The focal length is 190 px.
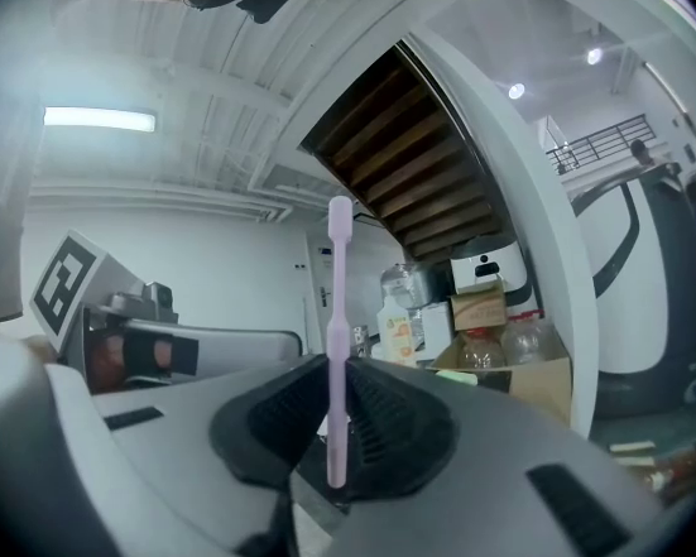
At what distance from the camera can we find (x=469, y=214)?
1.92 meters

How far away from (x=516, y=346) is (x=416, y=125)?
1.83m

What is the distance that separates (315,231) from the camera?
3.27 m

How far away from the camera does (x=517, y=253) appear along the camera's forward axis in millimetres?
1034

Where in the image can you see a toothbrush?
(339, 311)

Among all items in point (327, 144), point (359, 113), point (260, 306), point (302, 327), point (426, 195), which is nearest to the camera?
point (359, 113)

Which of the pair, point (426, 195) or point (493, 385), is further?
point (426, 195)

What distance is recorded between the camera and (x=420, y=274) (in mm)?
1655

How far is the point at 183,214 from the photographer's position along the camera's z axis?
1941 mm

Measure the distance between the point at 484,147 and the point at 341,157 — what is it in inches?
55.44

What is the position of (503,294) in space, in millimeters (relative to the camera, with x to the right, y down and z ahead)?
(896, 108, 928)

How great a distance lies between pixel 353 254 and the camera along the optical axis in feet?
12.22

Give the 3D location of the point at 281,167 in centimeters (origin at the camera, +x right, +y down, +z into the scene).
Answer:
(-81.5, -133.9, 201.9)

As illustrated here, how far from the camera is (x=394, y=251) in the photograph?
178.58 inches

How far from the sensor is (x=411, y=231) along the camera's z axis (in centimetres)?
247.9

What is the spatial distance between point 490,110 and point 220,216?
293.8cm

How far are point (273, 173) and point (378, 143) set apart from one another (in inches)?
52.54

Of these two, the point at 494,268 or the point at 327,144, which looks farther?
the point at 327,144
